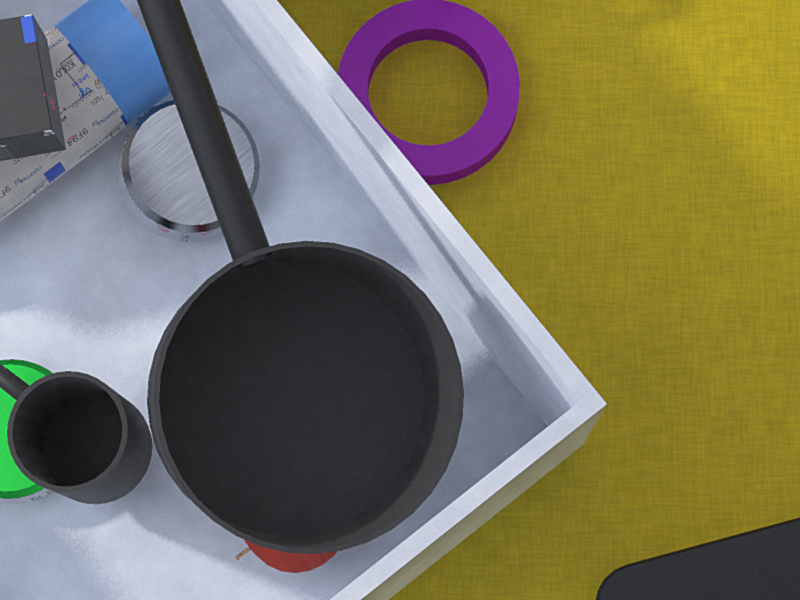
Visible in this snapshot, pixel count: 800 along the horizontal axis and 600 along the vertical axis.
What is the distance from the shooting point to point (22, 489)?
1.37 m

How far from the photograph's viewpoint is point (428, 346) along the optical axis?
131.1cm

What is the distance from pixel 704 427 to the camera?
1.42 m

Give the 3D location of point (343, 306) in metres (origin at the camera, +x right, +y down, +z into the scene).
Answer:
(-0.033, 0.004, 1.342)

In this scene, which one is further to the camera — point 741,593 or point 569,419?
point 741,593

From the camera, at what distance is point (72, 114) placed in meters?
1.38

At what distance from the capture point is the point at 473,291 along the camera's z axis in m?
1.31

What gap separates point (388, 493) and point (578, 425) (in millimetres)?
142

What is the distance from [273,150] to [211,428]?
0.693ft

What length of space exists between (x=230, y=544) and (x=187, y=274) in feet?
0.56

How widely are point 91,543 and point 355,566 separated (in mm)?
162

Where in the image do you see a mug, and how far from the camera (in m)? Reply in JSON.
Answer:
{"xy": [76, 436], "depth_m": 1.374}

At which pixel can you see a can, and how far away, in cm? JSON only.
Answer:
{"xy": [174, 174], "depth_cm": 140.1}

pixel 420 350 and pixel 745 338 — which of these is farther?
pixel 745 338

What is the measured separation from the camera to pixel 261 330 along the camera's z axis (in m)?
1.33

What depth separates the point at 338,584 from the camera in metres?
1.40

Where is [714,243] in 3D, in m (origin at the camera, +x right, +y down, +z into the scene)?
(0.197, -0.035, 1.440)

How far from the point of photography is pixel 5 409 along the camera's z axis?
138.2cm

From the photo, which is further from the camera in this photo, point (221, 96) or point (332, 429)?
point (221, 96)
